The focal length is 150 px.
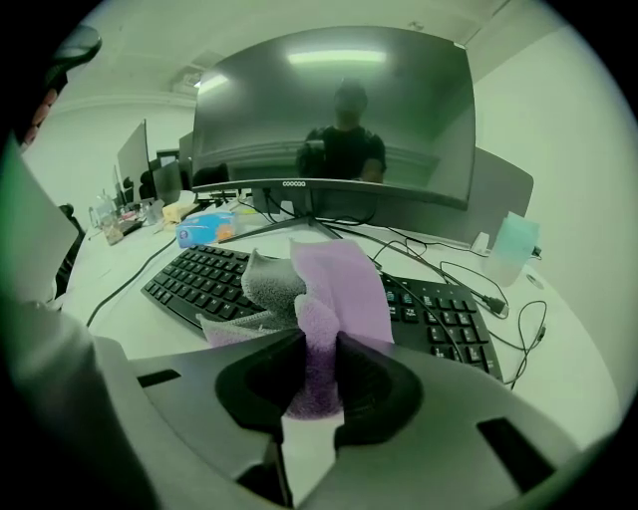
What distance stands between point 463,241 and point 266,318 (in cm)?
49.5

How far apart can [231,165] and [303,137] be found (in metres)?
0.173

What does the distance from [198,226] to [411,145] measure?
448 mm

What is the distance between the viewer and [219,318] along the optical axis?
0.447 feet

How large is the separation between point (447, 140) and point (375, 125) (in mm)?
127

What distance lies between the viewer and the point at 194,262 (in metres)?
0.194

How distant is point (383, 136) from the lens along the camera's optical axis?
201 millimetres

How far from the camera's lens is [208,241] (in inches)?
11.78

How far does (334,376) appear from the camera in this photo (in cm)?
9.1

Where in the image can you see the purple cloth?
(334, 284)

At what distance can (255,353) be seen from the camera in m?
0.061

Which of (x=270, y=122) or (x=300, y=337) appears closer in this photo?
(x=300, y=337)

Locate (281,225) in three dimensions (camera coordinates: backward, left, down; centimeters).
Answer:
(-35.0, 10.2, -7.5)

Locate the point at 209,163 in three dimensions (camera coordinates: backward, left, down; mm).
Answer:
(-282, 278, -227)

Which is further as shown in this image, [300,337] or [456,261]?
[456,261]

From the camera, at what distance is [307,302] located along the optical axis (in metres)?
0.097

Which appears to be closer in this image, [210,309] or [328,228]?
[210,309]

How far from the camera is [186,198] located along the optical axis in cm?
49.3
